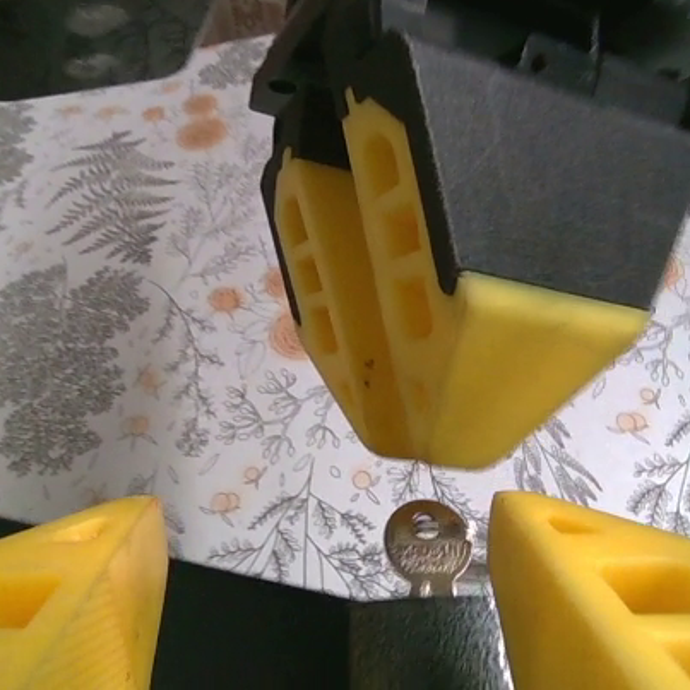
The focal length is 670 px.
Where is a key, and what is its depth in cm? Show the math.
Position in the image: (428, 541)
Edge pixels: (428, 500), (428, 596)
Size in the image = 596 - 500 = 96 px
Physical size ~ 1.8 cm
Depth = focal length * physical size / size in the image = 670 * 1.8 / 96 = 12.6 cm
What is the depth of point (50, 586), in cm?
6.9
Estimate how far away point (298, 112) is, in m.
0.143
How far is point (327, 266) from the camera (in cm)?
13.3
